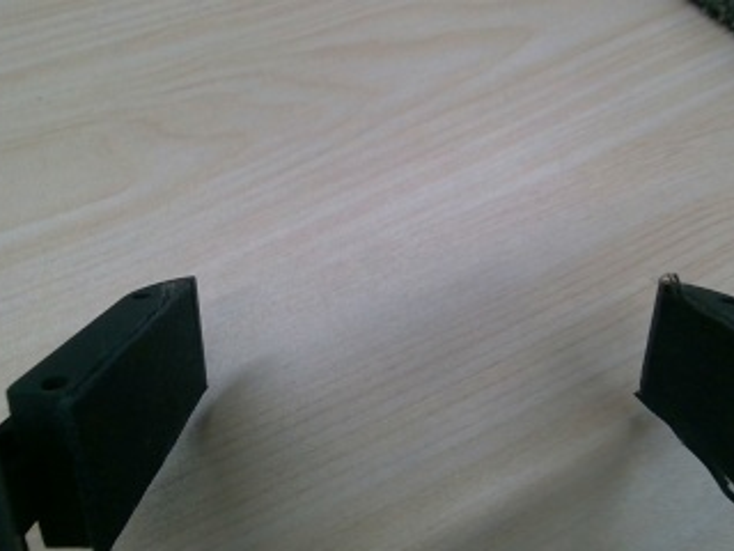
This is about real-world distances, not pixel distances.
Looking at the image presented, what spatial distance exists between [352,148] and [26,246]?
86mm

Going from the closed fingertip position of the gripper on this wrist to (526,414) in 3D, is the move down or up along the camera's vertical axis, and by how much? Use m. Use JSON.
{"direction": "down", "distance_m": 0.021}

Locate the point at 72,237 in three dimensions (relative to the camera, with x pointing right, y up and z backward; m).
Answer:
(-0.074, 0.009, -0.126)

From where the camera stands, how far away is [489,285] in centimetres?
11.6

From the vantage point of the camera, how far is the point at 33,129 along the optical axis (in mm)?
142

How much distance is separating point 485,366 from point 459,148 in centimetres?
6.1

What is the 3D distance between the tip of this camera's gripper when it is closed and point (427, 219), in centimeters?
2.5

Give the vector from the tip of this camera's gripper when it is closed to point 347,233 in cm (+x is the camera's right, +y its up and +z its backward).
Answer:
(-1.7, 1.8, -1.1)

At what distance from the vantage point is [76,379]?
0.06m

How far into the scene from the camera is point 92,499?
0.06 meters

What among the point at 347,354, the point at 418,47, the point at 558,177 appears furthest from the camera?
the point at 418,47

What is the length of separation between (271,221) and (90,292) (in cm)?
4.6

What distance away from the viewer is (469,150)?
13.5 cm

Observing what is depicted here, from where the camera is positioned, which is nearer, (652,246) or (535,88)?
(652,246)

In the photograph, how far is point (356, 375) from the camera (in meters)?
0.11

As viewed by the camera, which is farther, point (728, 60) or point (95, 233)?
point (728, 60)

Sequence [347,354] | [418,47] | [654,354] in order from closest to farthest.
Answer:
[654,354] → [347,354] → [418,47]

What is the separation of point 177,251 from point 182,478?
5.3cm

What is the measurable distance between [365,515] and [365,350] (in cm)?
3.3

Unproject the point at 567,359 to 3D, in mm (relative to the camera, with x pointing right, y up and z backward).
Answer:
(44, -18, -107)

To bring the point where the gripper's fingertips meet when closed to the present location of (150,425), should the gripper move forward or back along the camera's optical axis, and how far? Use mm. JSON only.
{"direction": "back", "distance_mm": 38}

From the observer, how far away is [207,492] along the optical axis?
9.7 cm

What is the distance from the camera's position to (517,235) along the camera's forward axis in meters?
0.12

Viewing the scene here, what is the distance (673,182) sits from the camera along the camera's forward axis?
0.421 feet

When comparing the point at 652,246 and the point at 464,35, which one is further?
the point at 464,35

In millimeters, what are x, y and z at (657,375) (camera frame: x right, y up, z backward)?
(51, -17, -86)
